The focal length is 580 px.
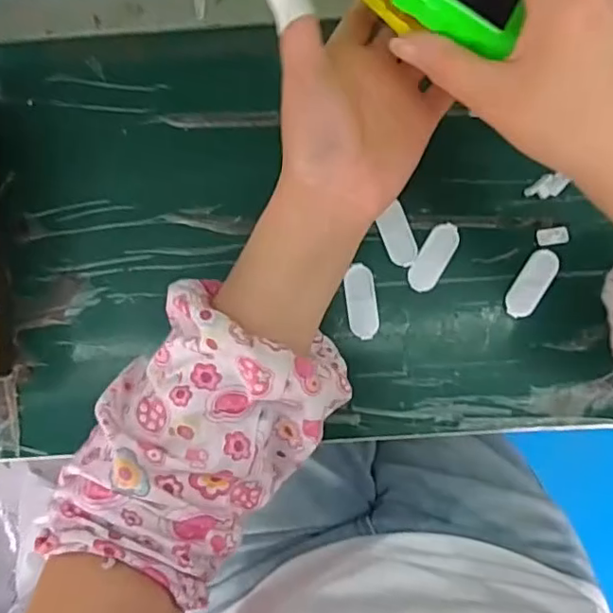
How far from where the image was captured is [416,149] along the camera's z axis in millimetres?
321

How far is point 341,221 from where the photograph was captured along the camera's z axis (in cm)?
30.7

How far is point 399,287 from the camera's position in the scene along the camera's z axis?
15.58 inches

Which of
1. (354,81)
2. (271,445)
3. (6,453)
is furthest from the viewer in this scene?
(6,453)

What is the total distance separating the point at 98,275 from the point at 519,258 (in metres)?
0.29

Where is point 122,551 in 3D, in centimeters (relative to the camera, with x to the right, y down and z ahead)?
(-9.4, 12.5, 29.6)

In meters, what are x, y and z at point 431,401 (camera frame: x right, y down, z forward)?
(0.085, 0.064, 0.394)

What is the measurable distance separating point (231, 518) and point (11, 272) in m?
0.22

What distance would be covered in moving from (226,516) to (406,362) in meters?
0.16

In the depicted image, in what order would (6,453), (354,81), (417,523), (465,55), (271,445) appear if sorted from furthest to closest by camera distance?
(417,523) > (6,453) > (271,445) > (354,81) > (465,55)

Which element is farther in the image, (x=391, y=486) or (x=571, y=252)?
(x=391, y=486)

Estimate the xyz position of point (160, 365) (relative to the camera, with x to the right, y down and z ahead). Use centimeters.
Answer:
(-8.1, 3.2, 31.9)

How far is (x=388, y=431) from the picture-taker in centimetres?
39.1

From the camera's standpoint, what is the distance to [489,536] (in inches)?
18.02

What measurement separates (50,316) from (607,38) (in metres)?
0.36

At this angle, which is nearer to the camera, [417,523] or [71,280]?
[71,280]

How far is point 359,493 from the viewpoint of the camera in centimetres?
48.9

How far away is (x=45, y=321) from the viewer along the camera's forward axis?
0.40 meters

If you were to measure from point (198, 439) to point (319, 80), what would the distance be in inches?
7.57

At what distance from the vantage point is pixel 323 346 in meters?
0.36

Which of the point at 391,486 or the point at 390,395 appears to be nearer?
the point at 390,395

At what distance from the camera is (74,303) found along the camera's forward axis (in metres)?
0.40

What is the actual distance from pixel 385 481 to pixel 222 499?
0.21 metres
